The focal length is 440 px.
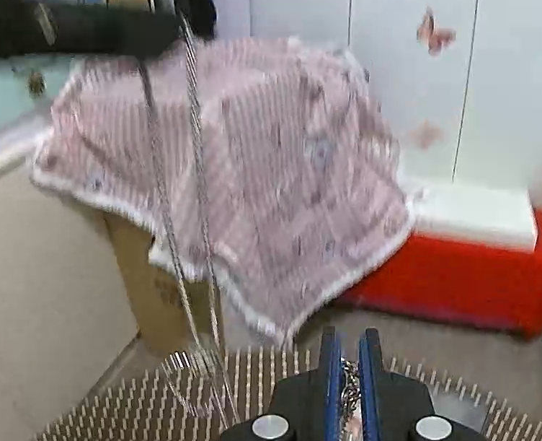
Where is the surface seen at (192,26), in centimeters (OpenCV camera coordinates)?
(-26.5, -60.7, 130.4)

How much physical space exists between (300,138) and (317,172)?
11.8cm

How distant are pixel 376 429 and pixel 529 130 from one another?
144.5cm

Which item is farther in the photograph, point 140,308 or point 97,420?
point 140,308

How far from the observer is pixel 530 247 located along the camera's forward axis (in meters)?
1.111

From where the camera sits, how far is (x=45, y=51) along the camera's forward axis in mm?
89

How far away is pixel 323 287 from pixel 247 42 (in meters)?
0.727

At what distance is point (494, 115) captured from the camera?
4.158 feet

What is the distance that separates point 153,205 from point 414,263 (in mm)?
745

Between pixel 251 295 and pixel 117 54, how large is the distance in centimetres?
84.7

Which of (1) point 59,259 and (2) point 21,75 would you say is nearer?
(2) point 21,75

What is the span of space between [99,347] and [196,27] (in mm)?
1006

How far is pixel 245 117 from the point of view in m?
0.870

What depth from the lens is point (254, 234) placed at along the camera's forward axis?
0.932m

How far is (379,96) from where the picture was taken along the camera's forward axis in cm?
140.4

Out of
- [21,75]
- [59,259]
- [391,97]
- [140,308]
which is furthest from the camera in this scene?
[391,97]

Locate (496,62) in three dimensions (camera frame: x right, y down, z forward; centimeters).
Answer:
(67.6, -49.7, 118.4)

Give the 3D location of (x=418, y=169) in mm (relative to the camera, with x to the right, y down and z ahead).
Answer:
(504, -179, 1471)

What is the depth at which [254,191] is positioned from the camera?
936 millimetres

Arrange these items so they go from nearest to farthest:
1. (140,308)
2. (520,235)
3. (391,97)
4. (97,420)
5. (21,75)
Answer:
1. (97,420)
2. (21,75)
3. (520,235)
4. (140,308)
5. (391,97)

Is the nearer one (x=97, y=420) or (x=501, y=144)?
(x=97, y=420)

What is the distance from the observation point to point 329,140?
1.134 m

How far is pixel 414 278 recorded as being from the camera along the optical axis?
4.159 ft
